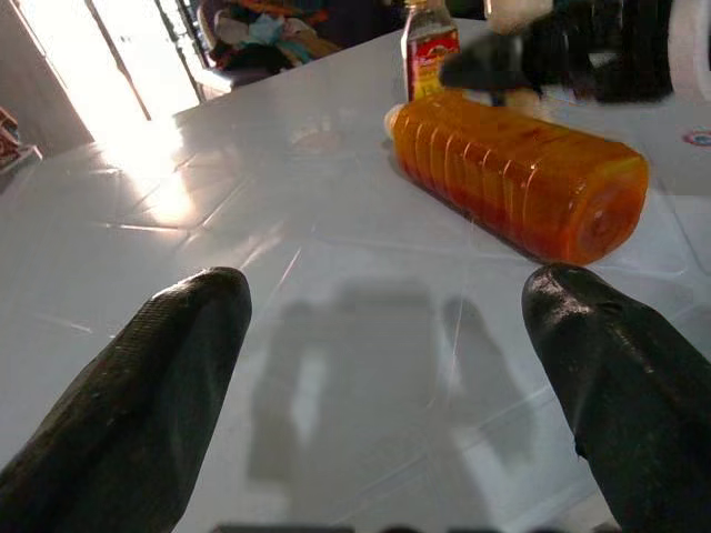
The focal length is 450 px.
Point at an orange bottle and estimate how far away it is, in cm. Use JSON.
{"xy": [518, 177], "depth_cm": 23.2}
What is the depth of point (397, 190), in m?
0.345
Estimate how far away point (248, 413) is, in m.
0.206
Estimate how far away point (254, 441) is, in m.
0.193
